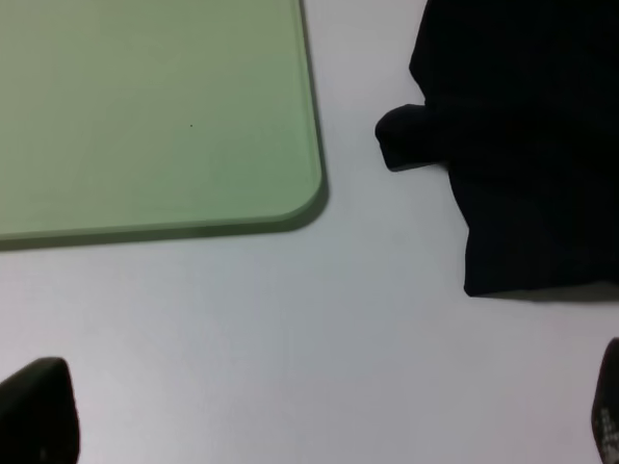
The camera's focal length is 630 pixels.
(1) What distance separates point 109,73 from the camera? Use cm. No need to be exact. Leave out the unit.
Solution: 46
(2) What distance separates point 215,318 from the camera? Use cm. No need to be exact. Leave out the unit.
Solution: 37
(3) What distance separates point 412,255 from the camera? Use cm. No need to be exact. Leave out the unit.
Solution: 40
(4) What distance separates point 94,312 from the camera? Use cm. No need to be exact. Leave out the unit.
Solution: 37
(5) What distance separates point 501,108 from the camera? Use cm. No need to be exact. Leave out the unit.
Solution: 40
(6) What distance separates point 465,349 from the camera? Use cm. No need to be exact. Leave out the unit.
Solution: 37
